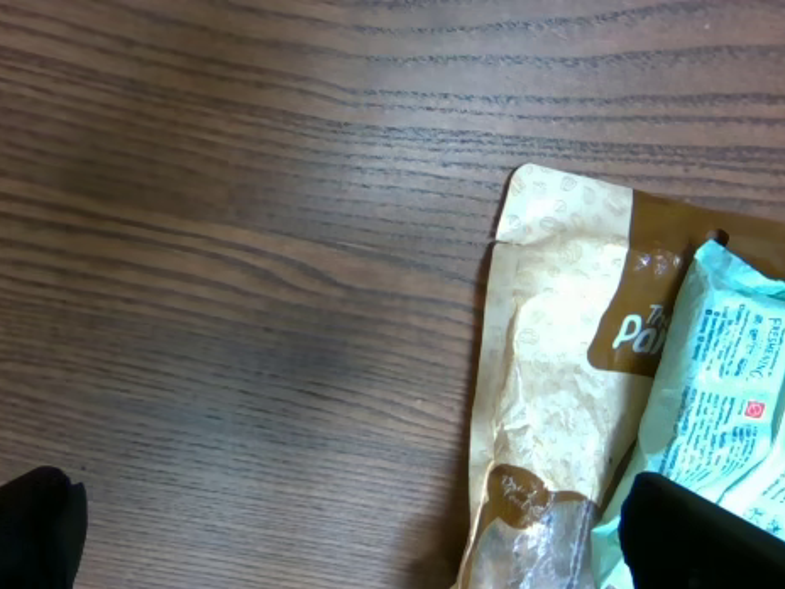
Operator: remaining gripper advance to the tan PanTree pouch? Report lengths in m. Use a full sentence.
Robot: The gripper's remaining advance to be level with the tan PanTree pouch is 0.107 m.
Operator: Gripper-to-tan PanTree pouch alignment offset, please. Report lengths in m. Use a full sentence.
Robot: The in-plane displacement between the gripper axis and the tan PanTree pouch amounts to 0.090 m to the right and 0.009 m up.
